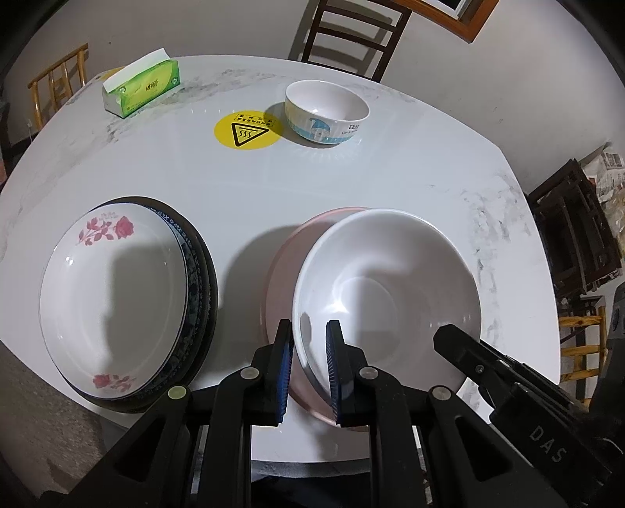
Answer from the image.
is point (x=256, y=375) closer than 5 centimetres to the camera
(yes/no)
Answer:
No.
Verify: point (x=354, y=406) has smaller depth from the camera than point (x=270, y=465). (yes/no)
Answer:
Yes.
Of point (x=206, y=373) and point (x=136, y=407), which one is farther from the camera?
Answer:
Point (x=206, y=373).
